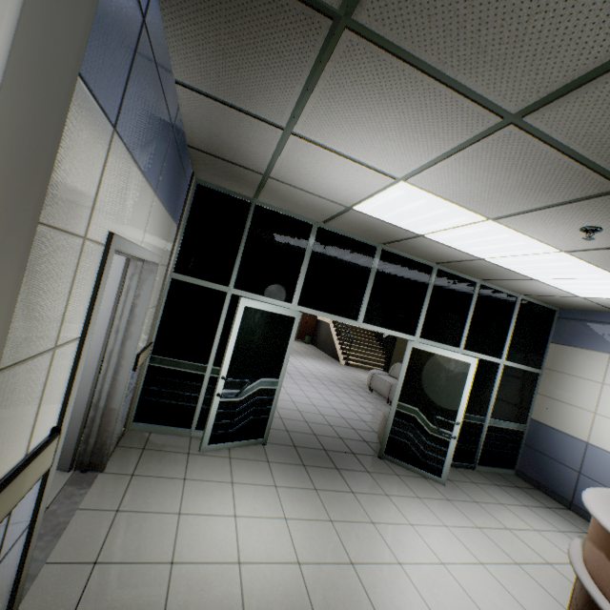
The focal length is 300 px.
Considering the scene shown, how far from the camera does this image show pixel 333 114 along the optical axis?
76.3 inches

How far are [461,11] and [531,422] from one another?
683 centimetres

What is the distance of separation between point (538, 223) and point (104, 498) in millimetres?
4483

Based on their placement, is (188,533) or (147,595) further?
(188,533)

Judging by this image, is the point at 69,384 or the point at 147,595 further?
the point at 147,595

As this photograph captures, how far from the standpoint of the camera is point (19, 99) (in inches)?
29.2

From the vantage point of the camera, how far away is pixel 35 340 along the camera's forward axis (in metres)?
1.17

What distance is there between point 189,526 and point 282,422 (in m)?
2.81

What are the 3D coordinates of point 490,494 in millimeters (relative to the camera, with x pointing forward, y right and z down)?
(4727, 2873, 2932)

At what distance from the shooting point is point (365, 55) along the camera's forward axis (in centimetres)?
145

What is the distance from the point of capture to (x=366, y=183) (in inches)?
109

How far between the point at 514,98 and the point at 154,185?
223cm

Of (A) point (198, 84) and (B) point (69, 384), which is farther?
(A) point (198, 84)

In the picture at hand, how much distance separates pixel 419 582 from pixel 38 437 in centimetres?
313

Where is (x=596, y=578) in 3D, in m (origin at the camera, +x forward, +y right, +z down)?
(2.04, 1.94, 1.82)

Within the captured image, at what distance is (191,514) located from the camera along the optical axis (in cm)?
274

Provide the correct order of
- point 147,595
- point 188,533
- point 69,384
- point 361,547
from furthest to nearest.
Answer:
1. point 361,547
2. point 188,533
3. point 147,595
4. point 69,384

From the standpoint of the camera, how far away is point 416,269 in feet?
16.1

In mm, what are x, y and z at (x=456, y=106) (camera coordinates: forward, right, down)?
(1604, 795, -1045)

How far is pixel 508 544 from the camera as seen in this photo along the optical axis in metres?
3.55

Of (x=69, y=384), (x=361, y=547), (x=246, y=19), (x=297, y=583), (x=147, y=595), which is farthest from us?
(x=361, y=547)

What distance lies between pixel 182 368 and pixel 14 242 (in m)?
3.40

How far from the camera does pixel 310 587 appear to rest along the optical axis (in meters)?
2.34
